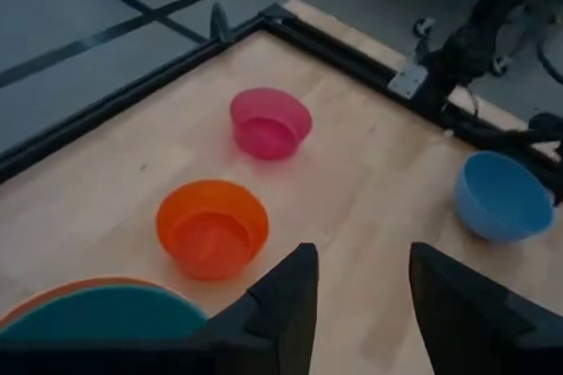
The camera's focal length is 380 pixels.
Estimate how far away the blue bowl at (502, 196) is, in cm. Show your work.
Actual span ≈ 15.0 cm
Opposite edges: (458, 178), (550, 224)
Span in pixels = √((550 − 458)² + (224 − 178)²) = 103 px
Depth = focal length × actual span ÷ span in pixels = 380 × 15.0 ÷ 103 = 55.3 cm
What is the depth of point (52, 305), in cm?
26.7
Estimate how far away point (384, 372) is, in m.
0.418
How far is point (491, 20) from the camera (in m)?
0.591
